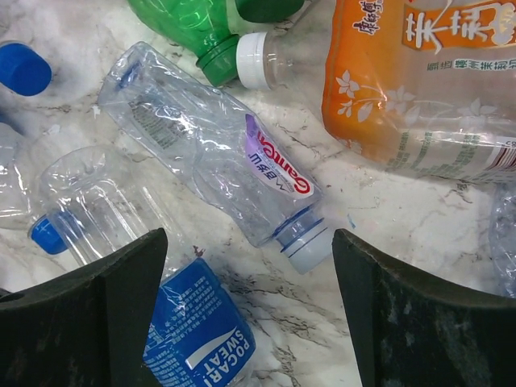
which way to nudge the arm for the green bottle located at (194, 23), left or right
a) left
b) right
a
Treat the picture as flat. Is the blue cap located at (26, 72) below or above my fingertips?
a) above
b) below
a
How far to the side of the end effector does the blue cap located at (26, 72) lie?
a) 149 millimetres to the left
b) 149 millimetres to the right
a
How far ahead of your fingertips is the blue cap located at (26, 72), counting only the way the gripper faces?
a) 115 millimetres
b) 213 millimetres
a
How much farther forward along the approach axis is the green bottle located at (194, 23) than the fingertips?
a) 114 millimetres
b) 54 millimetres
a
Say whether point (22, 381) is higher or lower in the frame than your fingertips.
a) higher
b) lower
b
